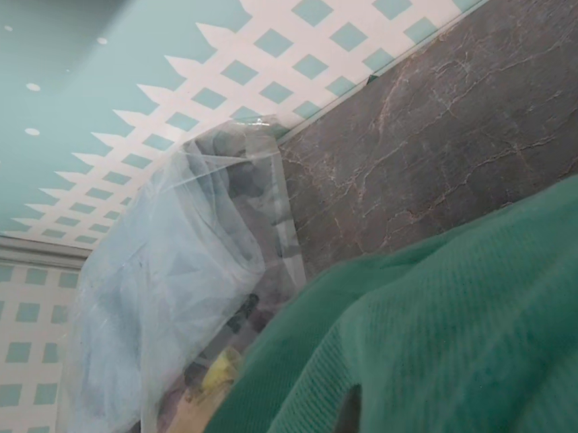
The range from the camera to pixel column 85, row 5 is 0.448 m.
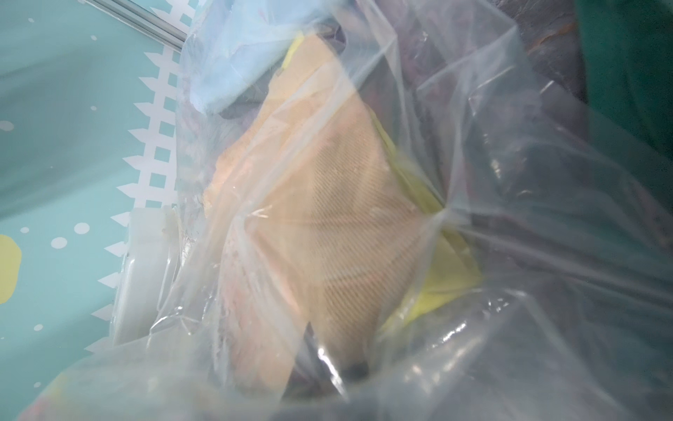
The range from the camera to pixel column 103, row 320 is 0.479 m.
